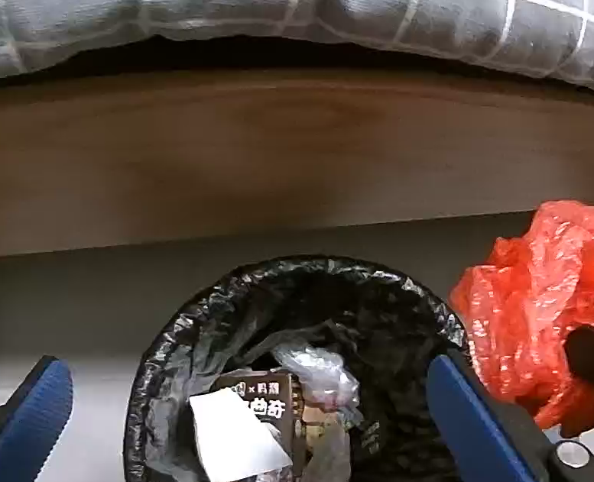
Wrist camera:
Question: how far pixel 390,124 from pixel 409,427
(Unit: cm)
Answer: Best guess: 29.8 cm.

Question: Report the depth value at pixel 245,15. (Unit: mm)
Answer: Somewhere near 142 mm.

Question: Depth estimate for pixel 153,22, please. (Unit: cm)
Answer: Somewhere near 13.3 cm.

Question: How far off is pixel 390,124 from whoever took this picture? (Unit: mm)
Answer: Roughly 253 mm.

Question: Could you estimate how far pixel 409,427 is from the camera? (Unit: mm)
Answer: Approximately 419 mm.

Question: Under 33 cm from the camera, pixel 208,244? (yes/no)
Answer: no

